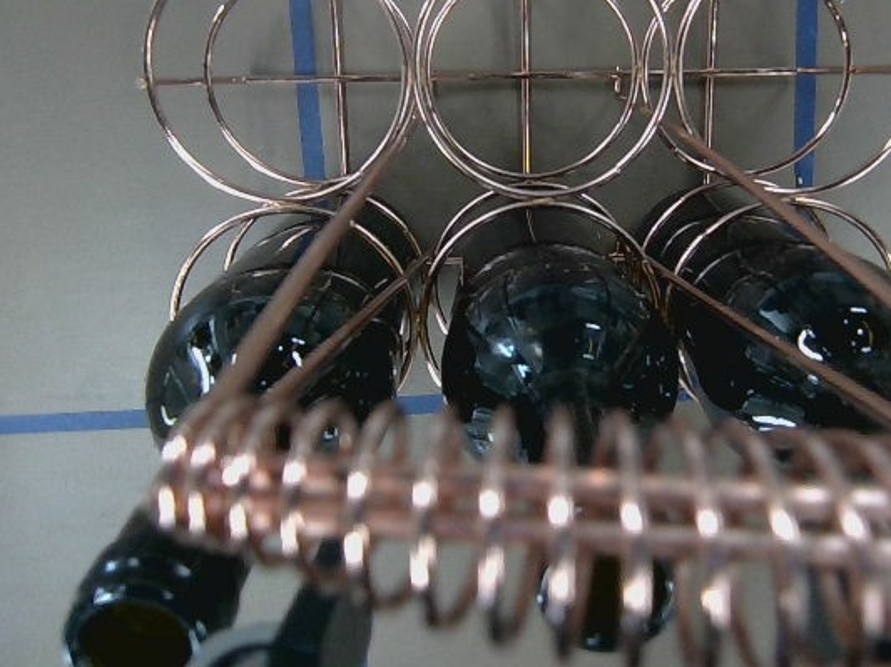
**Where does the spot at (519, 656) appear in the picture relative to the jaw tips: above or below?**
below

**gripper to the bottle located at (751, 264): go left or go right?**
right

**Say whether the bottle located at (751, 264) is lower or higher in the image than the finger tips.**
higher

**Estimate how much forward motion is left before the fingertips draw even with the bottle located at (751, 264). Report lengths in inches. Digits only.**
4

